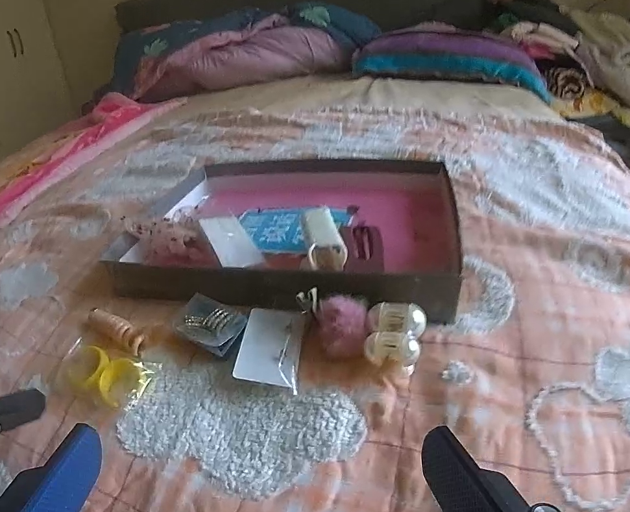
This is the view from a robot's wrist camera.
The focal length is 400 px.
viewer distance to the pink pom-pom at 340,322 - 24.5 cm
foreground pick, the surface at 5,207 vs the surface at 71,340 - the surface at 71,340
depth reading for the surface at 529,451 - 18.1 cm
the surface at 57,51 observed depth - 227.4 cm
the surface at 194,36 z distance from camera - 125.8 cm
lens-to-surface at 536,89 distance - 104.9 cm
camera depth of the surface at 303,328 - 26.8 cm
